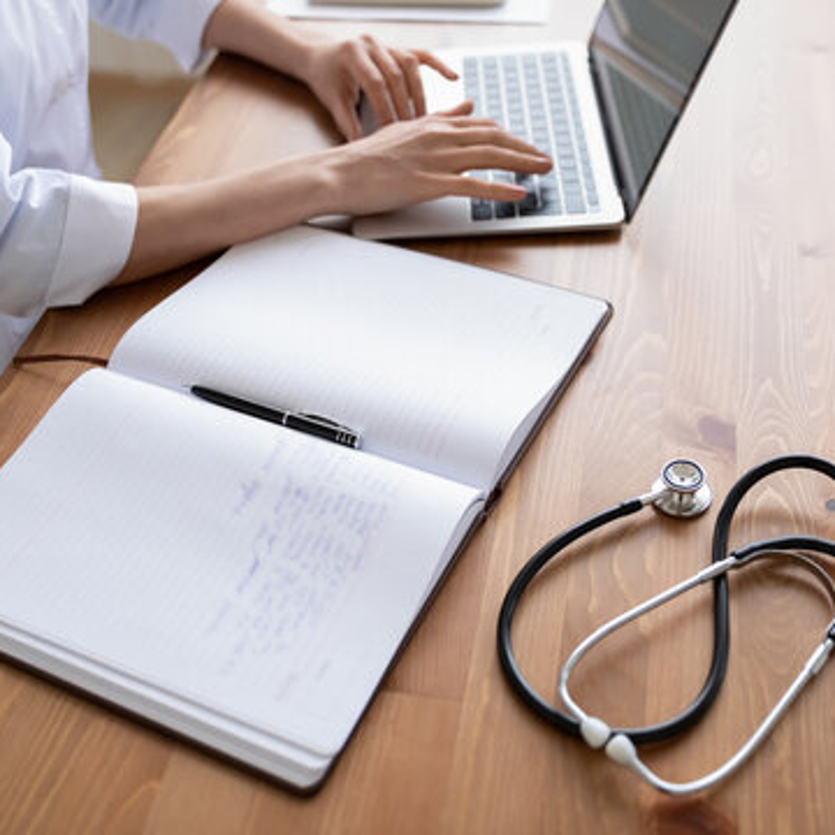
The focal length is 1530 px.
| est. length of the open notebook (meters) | 0.45 |
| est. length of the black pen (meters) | 0.12 |
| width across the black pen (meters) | 0.01 |
